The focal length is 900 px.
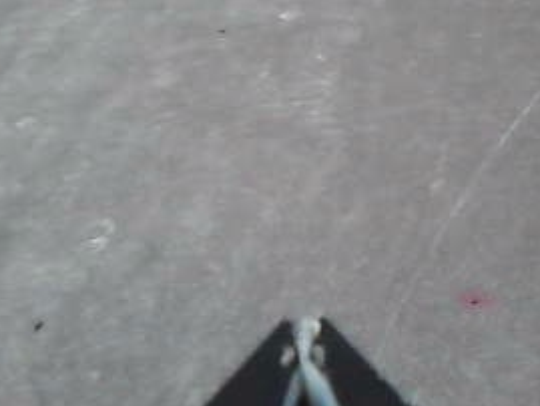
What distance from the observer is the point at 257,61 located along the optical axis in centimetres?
47.2

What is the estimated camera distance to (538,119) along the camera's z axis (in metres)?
0.37

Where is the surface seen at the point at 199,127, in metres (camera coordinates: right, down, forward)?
(-0.033, -0.036, 0.429)

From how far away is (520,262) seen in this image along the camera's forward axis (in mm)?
307

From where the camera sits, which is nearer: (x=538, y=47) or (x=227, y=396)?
(x=227, y=396)

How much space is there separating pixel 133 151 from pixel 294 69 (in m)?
0.09

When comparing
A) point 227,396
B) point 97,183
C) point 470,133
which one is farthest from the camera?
point 97,183

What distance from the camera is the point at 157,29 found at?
0.53 m

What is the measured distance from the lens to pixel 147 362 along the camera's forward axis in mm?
309

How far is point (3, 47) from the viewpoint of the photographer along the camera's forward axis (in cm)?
55.8

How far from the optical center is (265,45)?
48.6cm

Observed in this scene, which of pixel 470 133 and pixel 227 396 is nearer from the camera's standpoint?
pixel 227 396

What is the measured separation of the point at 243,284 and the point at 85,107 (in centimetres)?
18.1

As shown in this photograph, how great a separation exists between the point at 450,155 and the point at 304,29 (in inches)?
6.18

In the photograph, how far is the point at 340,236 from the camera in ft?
1.11

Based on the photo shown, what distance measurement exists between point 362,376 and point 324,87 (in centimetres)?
33.5

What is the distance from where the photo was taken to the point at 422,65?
0.43m

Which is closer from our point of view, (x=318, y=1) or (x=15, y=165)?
(x=15, y=165)

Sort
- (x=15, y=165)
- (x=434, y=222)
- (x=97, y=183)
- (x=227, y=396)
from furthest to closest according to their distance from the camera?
1. (x=15, y=165)
2. (x=97, y=183)
3. (x=434, y=222)
4. (x=227, y=396)

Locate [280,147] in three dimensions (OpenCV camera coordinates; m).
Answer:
(0.004, -0.024, 0.399)

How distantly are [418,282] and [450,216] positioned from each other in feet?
0.12

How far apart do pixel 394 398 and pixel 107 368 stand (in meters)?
0.22

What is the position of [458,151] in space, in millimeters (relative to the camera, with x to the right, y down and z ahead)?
(78, -21, 368)
